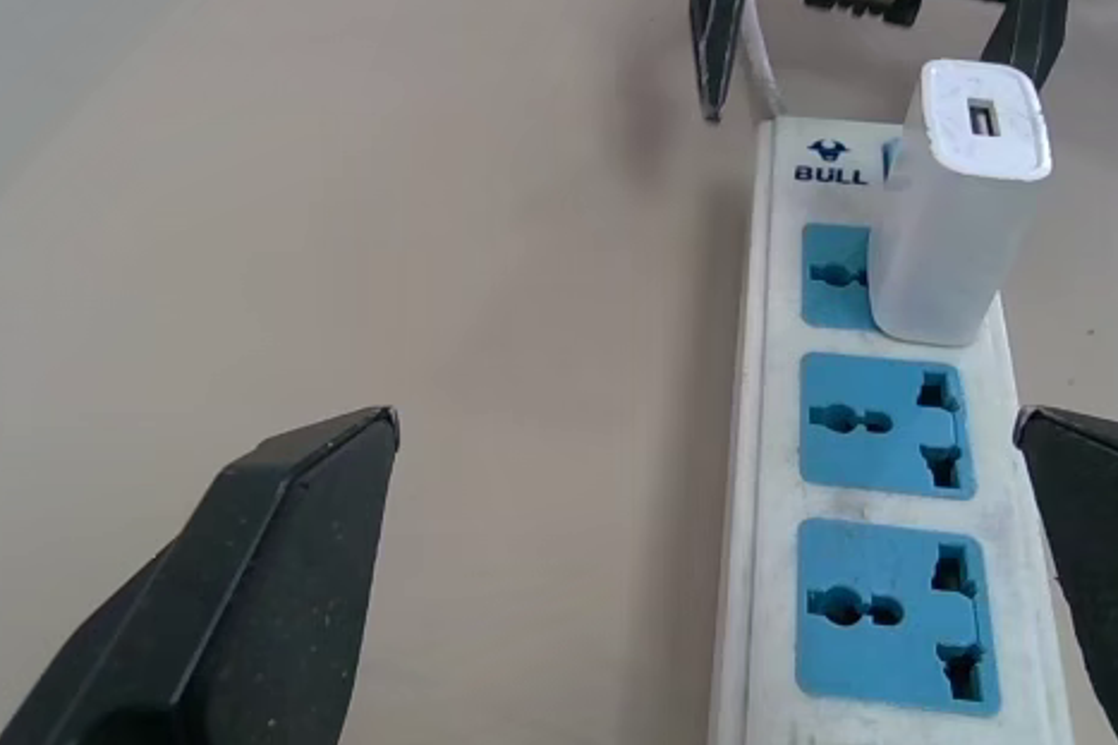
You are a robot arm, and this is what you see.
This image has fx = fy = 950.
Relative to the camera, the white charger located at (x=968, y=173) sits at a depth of 0.166 metres.
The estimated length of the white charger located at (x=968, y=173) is 0.057 metres.
